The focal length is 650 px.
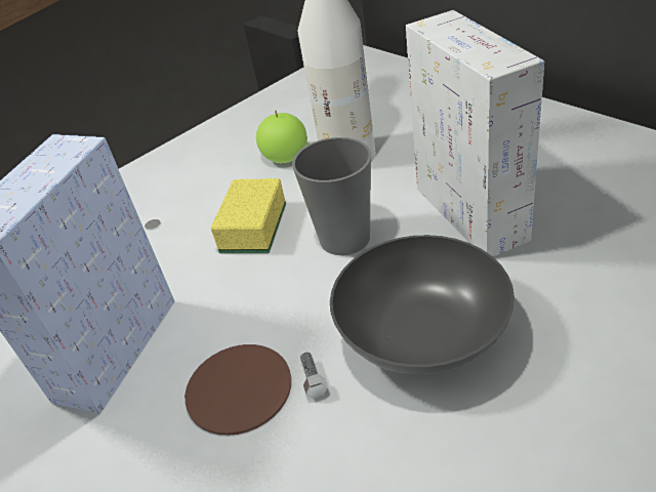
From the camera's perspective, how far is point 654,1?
0.808 metres

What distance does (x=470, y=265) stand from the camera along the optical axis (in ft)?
2.169

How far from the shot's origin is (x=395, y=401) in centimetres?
58.8

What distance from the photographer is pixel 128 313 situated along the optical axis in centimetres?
65.3

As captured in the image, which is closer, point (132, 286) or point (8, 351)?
point (132, 286)

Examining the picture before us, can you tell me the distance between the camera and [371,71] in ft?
3.575

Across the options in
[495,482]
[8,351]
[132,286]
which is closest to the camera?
[495,482]

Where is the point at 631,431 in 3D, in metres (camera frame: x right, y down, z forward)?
(0.251, 0.153, 0.531)

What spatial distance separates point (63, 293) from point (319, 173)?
31.0 cm

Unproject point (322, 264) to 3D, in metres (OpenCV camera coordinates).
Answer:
(-0.006, 0.022, 0.741)

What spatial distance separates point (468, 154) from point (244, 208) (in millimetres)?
274

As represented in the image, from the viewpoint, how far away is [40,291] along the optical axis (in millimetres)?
538

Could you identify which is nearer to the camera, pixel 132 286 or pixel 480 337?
pixel 480 337

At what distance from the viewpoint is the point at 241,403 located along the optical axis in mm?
607

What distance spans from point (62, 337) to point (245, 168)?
414 mm

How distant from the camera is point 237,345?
66.2cm

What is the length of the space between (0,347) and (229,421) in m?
0.297
